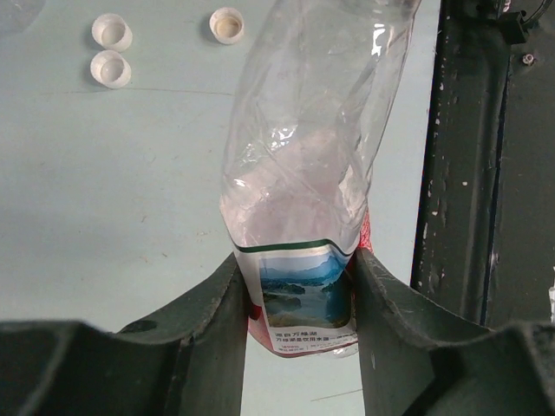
Looking at the surface at [3, 172] and the surface at [432, 337], what sits nearer the lens is the surface at [432, 337].
Measured point to point, the surface at [467, 251] and the surface at [432, 337] are 28.8 cm apart.
Relative to the camera, the surface at [66, 186] sits at a depth of 35.3 cm.
